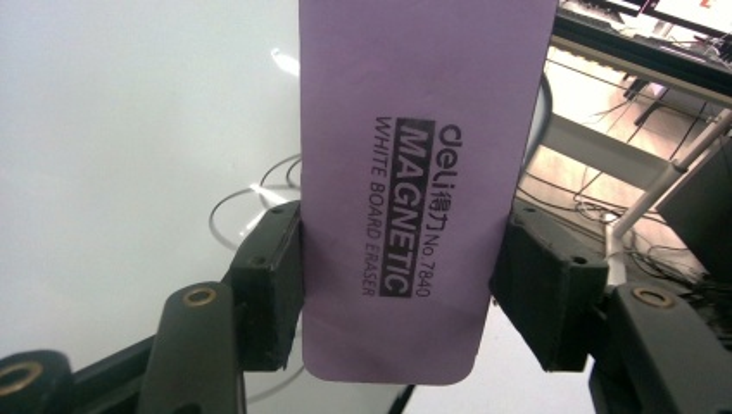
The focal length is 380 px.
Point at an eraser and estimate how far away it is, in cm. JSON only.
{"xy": [420, 69], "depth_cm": 7.7}
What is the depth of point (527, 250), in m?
0.077
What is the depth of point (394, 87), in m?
0.078
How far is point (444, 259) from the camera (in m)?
0.090
